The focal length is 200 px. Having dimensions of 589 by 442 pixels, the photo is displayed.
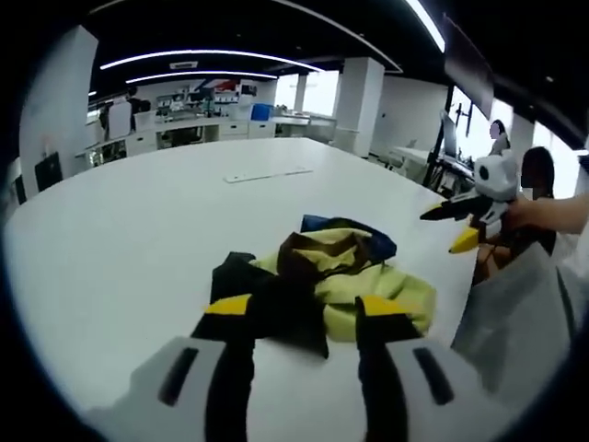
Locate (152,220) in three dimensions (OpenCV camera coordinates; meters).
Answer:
(-0.304, 0.009, 0.306)

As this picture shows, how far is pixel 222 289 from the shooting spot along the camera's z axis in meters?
0.199

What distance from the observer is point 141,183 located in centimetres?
43.7

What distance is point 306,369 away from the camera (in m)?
0.149

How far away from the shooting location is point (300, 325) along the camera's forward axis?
190 mm

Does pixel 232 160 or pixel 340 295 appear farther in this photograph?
pixel 232 160

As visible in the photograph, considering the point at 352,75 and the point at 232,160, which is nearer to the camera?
the point at 232,160

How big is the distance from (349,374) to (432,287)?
0.505ft

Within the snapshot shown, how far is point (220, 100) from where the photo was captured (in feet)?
17.064

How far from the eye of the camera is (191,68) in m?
4.113

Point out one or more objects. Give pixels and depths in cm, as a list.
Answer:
- thin pale strip (267, 173): 58.2 cm
- crumpled garment (336, 272): 23.8 cm
- white table (138, 221): 29.4 cm

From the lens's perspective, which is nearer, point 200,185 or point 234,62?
point 200,185

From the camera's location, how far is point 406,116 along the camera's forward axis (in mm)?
4108

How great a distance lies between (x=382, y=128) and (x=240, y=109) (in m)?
4.123

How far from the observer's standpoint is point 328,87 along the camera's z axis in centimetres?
522.0

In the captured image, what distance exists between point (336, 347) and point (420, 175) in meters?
2.446

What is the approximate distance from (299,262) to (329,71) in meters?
6.786

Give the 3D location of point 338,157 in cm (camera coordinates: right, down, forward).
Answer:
(17.5, -29.0, 91.6)
